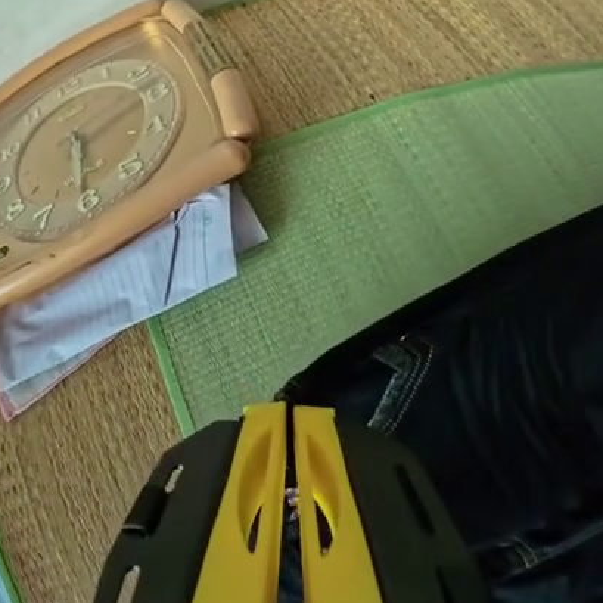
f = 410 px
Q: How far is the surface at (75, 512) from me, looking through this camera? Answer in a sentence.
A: The surface at (75, 512) sits 330 mm from the camera.
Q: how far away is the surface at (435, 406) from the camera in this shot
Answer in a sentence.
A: In this image, the depth of the surface at (435, 406) is roughly 325 mm.
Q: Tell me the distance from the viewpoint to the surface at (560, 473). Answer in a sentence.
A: The surface at (560, 473) sits 287 mm from the camera.
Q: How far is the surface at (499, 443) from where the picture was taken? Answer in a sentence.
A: Seen from the camera, the surface at (499, 443) lies at a depth of 306 mm.
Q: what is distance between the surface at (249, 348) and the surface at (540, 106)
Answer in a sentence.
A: The real-world distance between the surface at (249, 348) and the surface at (540, 106) is approximately 446 mm.
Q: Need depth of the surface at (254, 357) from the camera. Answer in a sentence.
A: The camera sees the surface at (254, 357) at a depth of 367 mm.
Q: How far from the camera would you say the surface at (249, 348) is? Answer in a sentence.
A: Along the camera's viewing axis, the surface at (249, 348) is 370 mm out.
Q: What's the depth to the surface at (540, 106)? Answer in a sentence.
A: Relative to the camera, the surface at (540, 106) sits at a depth of 444 mm.
